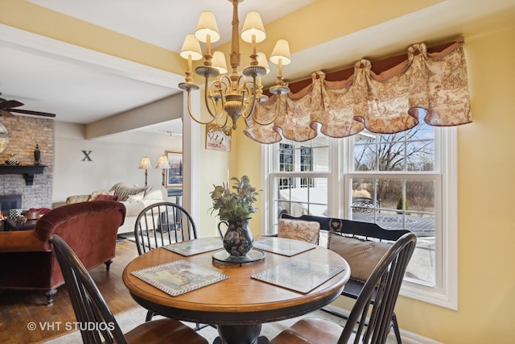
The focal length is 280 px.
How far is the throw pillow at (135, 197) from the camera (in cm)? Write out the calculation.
Opposite edges: (127, 200), (144, 195)
Physical size ≈ 39.0 cm
Size in pixels = √((144 − 127)² + (200 − 195)²) = 18 px
Depth = focal length × physical size ÷ size in pixels = 280 × 39.0 ÷ 18 = 606.7 cm
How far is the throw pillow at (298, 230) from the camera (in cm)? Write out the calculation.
Opposite edges: (277, 227), (319, 233)
Physical size ≈ 38.3 cm
Size in pixels = √((319 − 277)² + (233 − 227)²) = 42 px
Depth = focal length × physical size ÷ size in pixels = 280 × 38.3 ÷ 42 = 255.3 cm
